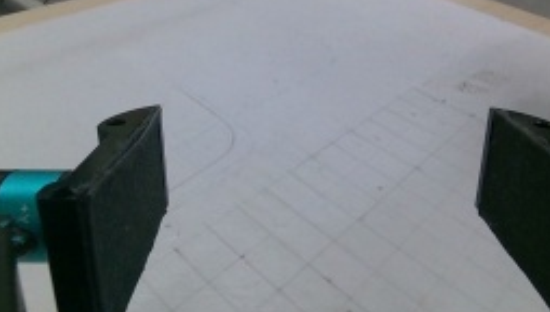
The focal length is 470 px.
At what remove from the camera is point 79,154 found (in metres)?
0.265

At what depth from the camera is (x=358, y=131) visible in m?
0.302

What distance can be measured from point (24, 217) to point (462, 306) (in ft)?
0.622

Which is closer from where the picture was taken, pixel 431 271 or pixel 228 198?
pixel 431 271

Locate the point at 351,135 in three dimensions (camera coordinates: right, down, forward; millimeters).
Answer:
(49, -13, 298)

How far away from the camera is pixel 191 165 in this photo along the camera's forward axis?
0.873ft

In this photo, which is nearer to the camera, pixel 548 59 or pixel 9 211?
pixel 9 211

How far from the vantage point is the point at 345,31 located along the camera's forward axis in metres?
0.413

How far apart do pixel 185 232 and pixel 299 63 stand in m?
0.182

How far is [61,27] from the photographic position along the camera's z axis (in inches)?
14.92

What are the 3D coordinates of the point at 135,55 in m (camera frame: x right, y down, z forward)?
(-0.107, -0.077, 0.354)

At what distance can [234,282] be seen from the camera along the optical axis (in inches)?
8.34

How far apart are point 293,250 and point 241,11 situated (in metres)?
0.272

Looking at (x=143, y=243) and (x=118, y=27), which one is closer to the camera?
(x=143, y=243)

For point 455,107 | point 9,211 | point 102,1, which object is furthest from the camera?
point 102,1

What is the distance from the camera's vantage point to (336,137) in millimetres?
296

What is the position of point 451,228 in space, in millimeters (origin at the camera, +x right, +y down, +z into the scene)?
(91, 37, 244)

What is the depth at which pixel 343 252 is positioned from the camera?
228mm

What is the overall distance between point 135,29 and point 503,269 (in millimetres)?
319

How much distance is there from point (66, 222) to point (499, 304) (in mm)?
203

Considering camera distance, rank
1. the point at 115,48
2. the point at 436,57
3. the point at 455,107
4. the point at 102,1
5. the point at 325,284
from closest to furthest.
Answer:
1. the point at 325,284
2. the point at 455,107
3. the point at 115,48
4. the point at 436,57
5. the point at 102,1

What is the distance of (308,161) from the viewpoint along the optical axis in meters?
0.276

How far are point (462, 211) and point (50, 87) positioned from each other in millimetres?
268
